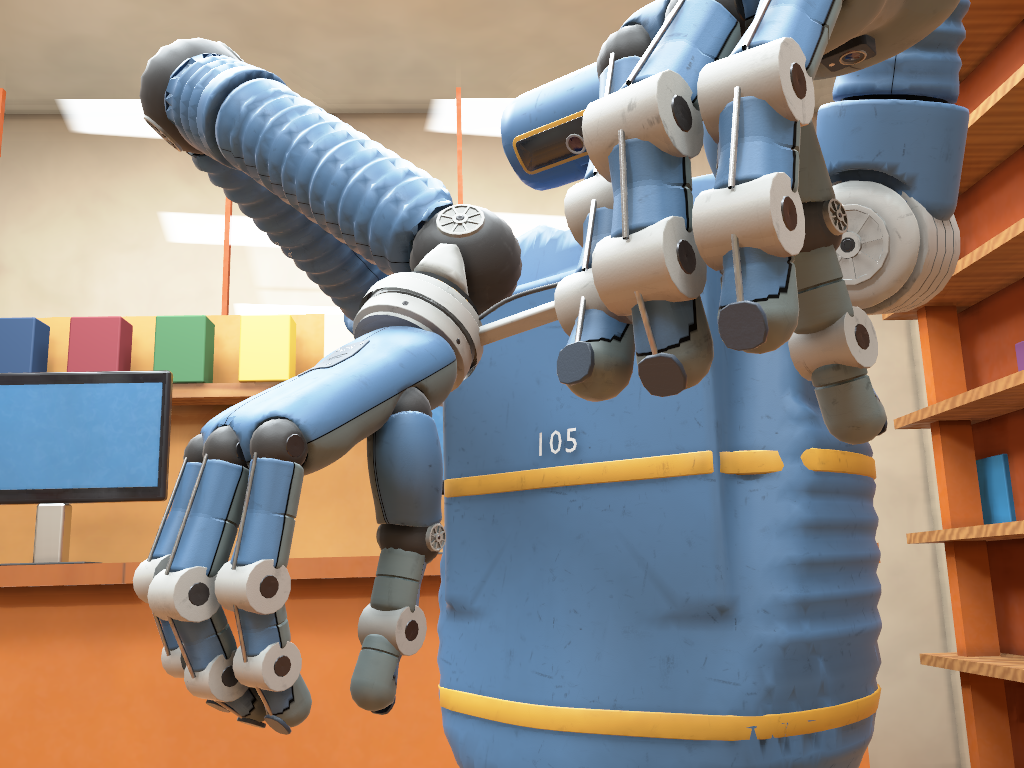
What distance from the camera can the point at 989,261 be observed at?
2820 mm

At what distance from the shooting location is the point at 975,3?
113.05 inches

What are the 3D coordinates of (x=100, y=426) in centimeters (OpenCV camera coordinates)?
(-117.5, 12.1, 271.5)

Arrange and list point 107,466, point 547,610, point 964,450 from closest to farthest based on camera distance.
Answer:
1. point 547,610
2. point 107,466
3. point 964,450

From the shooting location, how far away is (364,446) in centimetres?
353.4

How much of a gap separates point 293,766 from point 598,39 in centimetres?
337.0

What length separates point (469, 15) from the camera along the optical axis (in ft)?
13.597

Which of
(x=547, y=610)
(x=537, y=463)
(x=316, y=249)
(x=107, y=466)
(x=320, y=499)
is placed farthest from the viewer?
(x=320, y=499)

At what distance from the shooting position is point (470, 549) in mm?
1021

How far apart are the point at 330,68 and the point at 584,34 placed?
1.218m

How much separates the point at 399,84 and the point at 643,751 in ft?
14.215

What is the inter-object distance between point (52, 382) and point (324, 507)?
1.080 meters

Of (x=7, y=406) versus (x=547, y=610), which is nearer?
(x=547, y=610)

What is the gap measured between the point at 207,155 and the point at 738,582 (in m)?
0.618

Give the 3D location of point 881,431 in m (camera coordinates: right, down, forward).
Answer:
(0.172, 0.022, 0.443)

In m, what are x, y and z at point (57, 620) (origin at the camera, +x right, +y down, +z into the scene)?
(-1.118, 0.582, 2.340)

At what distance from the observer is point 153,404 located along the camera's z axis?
273.5cm

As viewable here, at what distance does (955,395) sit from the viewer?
3212 millimetres

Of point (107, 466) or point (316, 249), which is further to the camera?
point (107, 466)

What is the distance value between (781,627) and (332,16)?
390.9 cm

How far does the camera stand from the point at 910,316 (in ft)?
11.169

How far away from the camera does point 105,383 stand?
2.746 m

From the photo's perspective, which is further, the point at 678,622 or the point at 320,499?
the point at 320,499
